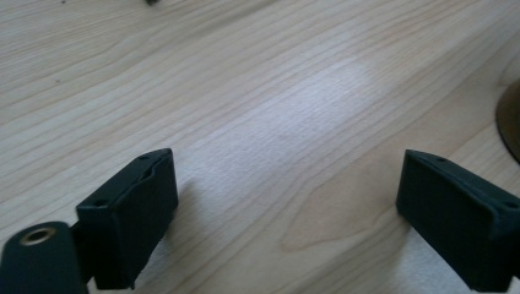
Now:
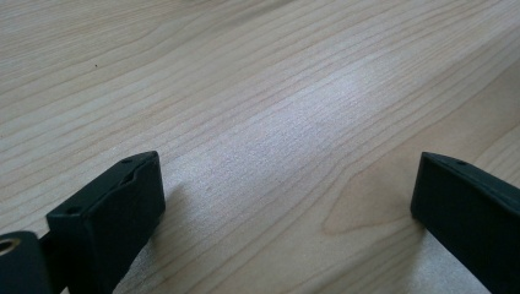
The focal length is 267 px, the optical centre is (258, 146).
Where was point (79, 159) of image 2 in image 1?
[37, 180]
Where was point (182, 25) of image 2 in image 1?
[147, 36]
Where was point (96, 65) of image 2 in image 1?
[58, 80]
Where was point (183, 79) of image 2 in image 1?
[147, 93]
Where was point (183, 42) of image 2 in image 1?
[148, 54]
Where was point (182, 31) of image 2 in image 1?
[147, 43]
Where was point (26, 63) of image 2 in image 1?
out of view
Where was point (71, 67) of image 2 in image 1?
[32, 83]
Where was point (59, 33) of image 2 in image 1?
[20, 47]
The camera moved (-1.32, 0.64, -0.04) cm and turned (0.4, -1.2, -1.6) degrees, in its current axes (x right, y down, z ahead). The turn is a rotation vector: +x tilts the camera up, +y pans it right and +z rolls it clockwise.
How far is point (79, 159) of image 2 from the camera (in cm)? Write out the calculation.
Same point in image 1: (37, 180)
Lens distortion: small
Corrected for the turn = (37, 180) rotated by (-0.4, 1.2, 1.6) degrees = (45, 175)
Shift in x = 45 - 79 = -34 px
Pixels from centre = 45 - 258 = -213 px
Depth = (focal length × move right - pixels from centre × move ahead) / shift = (267 × (-1.32) - (-213) × (-0.04)) / (-34) = (-352.44 - 8.52) / (-34) = -360.96 / (-34) = 10.6 cm
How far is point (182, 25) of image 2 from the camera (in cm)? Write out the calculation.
Same point in image 1: (147, 36)
Lens distortion: small
Corrected for the turn = (147, 36) rotated by (-0.4, 1.2, 1.6) degrees = (157, 36)
Shift in x = 157 - 182 = -25 px
Pixels from centre = 157 - 258 = -101 px
Depth = (focal length × move right - pixels from centre × move ahead) / shift = (267 × (-1.32) - (-101) × (-0.04)) / (-25) = (-352.44 - 4.04) / (-25) = -356.48 / (-25) = 14.3 cm
